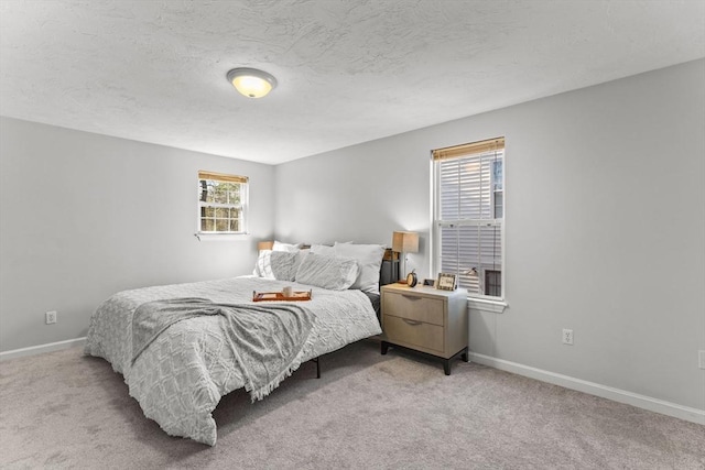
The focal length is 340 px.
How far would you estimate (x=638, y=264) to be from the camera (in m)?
2.48

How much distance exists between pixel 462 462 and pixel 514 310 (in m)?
1.58

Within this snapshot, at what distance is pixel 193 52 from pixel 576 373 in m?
3.60

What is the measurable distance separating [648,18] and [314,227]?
3.94 m

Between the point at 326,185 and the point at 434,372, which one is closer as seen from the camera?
the point at 434,372

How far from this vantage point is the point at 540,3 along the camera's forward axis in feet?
5.68

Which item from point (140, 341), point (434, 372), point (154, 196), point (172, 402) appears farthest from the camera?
point (154, 196)

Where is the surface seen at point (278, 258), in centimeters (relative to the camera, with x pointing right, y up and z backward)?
(-93, -29, -431)

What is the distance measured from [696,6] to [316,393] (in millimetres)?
3244

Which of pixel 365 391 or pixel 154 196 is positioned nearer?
pixel 365 391

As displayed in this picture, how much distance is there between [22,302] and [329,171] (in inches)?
142

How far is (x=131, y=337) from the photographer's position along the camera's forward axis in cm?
260

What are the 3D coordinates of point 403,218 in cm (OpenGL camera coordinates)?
(58, 19, -388)

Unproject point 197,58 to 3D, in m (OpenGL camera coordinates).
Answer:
(-1.01, 1.15, -2.26)

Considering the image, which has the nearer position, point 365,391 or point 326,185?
point 365,391

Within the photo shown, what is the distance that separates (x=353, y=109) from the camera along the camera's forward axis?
3.19m

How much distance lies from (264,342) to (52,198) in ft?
9.80

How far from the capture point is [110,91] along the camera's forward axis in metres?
2.77

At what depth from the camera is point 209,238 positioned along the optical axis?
4883mm

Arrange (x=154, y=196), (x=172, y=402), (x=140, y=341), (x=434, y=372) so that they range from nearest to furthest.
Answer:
(x=172, y=402), (x=140, y=341), (x=434, y=372), (x=154, y=196)

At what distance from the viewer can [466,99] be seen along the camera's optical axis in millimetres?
2945

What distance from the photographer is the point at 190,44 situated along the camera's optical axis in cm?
208

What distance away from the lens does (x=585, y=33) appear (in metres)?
1.98
